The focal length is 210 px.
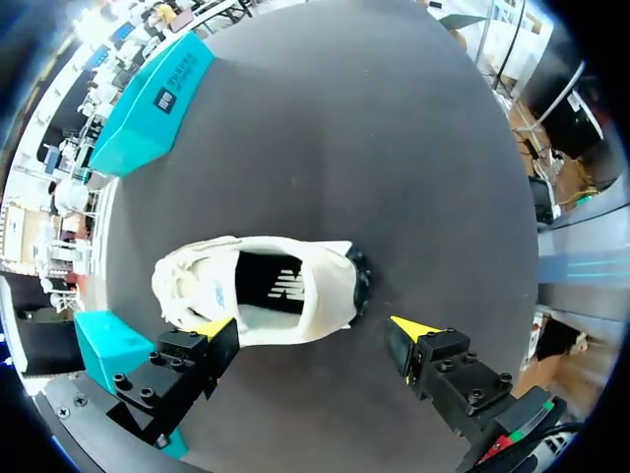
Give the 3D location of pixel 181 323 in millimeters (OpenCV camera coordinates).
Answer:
(-136, 85, 172)

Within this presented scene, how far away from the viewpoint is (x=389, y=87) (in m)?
0.238

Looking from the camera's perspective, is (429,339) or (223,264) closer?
(429,339)

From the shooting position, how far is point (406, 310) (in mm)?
203

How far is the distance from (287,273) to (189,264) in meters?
0.100

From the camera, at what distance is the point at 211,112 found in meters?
0.325

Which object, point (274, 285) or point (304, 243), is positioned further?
point (274, 285)

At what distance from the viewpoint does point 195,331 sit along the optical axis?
0.240 feet

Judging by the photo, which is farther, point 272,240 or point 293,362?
point 293,362

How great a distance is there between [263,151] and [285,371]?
30.0cm

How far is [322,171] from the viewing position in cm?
24.7

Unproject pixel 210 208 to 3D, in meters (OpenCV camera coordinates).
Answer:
(-0.156, -0.050, 0.285)

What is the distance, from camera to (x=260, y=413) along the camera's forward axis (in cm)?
22.6

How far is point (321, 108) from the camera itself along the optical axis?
0.260 meters

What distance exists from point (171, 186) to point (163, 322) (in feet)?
0.840

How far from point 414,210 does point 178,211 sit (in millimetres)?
361

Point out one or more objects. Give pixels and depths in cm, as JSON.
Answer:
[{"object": "white shoe", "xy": [267, 290], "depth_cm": 20.2}]

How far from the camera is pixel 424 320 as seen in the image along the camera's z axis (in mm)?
196
